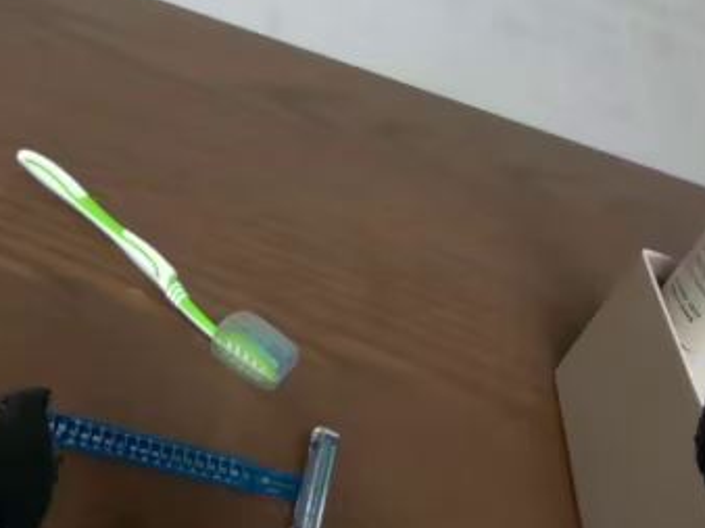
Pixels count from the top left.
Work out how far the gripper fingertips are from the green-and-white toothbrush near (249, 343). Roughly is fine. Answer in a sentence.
The distance from the fingertips to the green-and-white toothbrush near (249, 343) is 21 centimetres.

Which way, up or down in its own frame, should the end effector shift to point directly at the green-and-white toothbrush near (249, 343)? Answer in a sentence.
To aim directly at the green-and-white toothbrush near (249, 343), the end effector must shift, in its own frame, down.

